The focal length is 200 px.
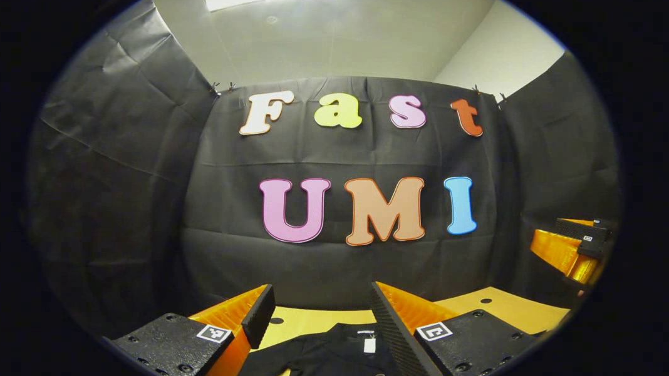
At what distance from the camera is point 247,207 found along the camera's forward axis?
766mm

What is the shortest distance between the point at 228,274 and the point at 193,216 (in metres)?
0.343

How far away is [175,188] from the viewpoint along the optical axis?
68.7cm

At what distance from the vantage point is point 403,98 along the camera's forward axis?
91.4 cm

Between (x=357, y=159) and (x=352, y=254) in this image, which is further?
(x=357, y=159)

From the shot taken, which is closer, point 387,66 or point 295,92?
point 295,92

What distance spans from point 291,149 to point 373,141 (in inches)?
14.26

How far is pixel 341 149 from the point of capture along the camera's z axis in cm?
83.4

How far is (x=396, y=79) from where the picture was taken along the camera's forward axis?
38.23 inches

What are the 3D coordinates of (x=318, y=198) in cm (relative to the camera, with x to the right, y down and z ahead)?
(-6.2, 4.4, 76.5)

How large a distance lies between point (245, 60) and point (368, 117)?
1.943 metres

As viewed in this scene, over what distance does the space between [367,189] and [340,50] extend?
1938 millimetres

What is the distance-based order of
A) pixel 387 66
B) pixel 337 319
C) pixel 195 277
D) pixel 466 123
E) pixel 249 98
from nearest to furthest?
pixel 337 319, pixel 195 277, pixel 466 123, pixel 249 98, pixel 387 66

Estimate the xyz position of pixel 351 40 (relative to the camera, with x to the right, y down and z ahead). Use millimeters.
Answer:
(216, -1750, 1523)

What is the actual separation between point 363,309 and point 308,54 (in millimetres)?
2526

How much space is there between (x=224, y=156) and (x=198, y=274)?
0.674 metres

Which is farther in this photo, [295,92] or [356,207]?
[295,92]

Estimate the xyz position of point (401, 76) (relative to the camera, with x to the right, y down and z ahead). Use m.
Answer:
(0.858, -1.575, 2.014)

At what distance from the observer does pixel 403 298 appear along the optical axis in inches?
4.43

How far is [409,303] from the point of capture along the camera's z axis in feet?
0.341

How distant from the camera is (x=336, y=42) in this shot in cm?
155.1

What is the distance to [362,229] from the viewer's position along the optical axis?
0.725 m

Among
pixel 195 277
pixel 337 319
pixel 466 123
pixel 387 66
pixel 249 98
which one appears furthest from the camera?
pixel 387 66
